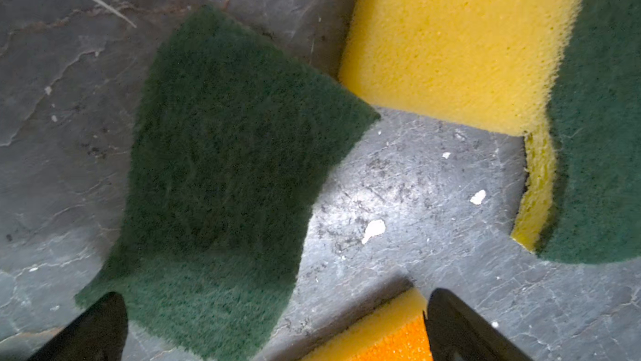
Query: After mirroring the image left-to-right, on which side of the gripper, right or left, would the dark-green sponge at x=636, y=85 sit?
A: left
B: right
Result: A: left
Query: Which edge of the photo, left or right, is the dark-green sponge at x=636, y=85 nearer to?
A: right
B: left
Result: A: right
